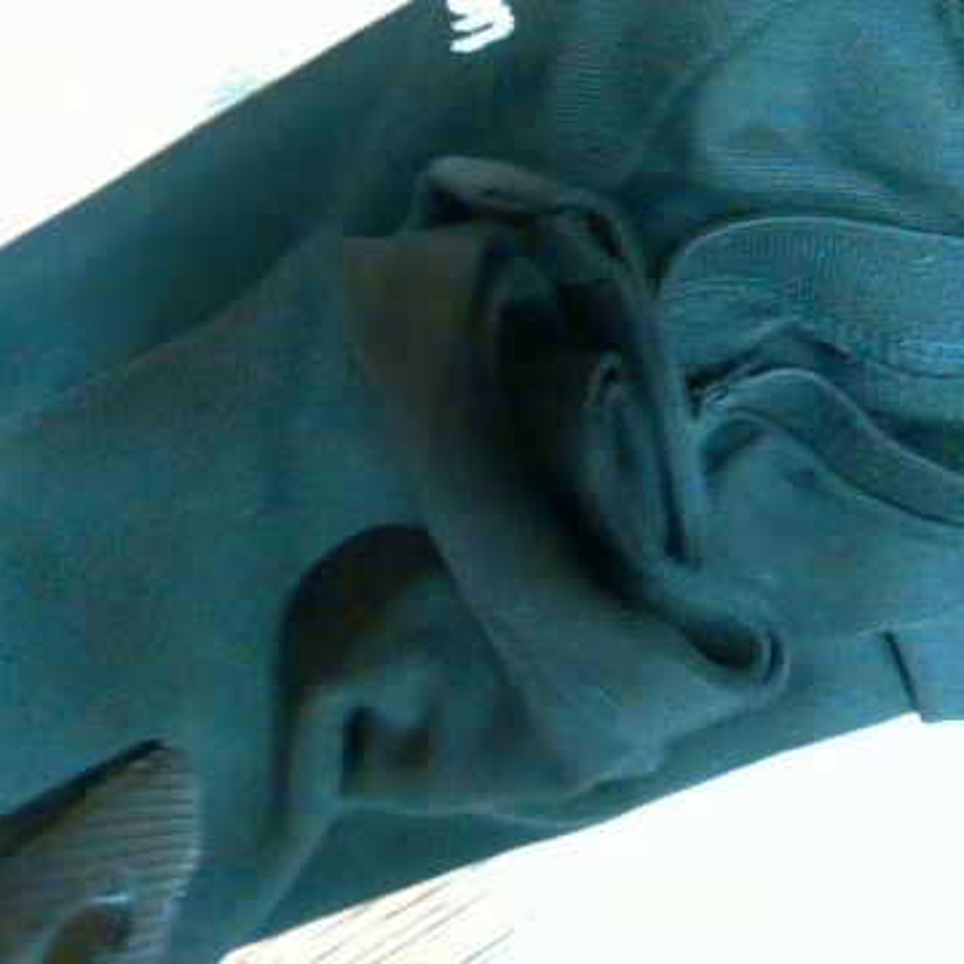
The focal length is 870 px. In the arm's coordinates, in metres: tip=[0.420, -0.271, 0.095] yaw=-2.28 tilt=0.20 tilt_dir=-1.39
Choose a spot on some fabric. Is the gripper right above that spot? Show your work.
Fabric: pixel (633, 451)
Going straight down, the gripper lands at: (575, 686)
Gap right in the picture ≈ 0.009 m
Gap up in the picture ≈ 0.030 m
Picture right, in the arm's axes = (cos(yaw), sin(yaw)) = (cos(-2.28), sin(-2.28)) = (-0.651, -0.759)
Picture up, in the arm's axes = (-sin(yaw), cos(yaw)) = (0.759, -0.651)
Move = gap right × picture right + gap up × picture up = 0.009 × (-0.651, -0.759) + 0.030 × (0.759, -0.651) = (0.017, -0.026) m
Target = tip + move = (0.420, -0.271) + (0.017, -0.026) = (0.437, -0.297) m
Length of the move = √(0.017² + (-0.026)²) = 0.031 m
Lined up (within 0.02 m)? 0.031 ≥ 0.02, so no
